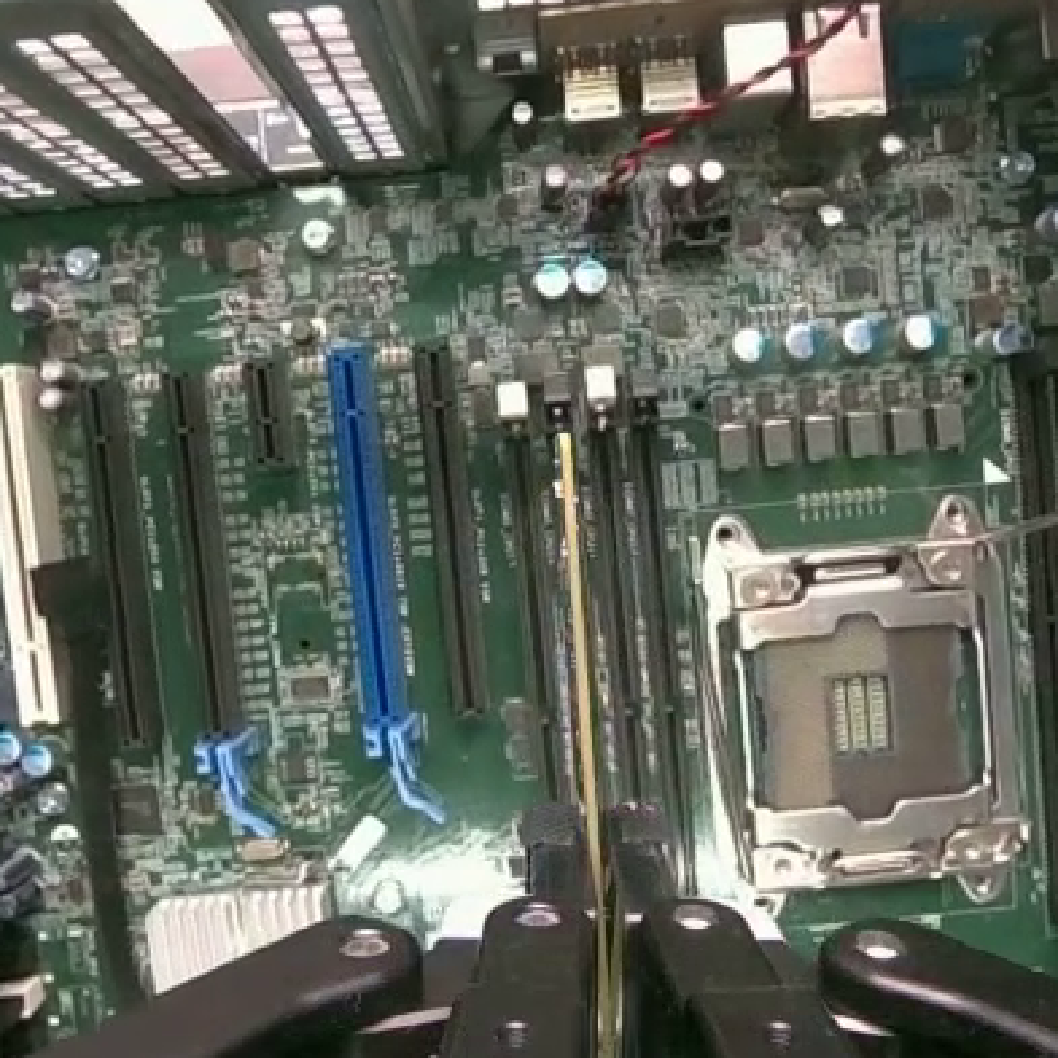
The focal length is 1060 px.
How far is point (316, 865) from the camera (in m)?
0.268
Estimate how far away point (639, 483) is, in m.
0.259
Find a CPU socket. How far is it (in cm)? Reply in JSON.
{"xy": [860, 660], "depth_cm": 26.1}
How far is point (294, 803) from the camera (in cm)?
26.7
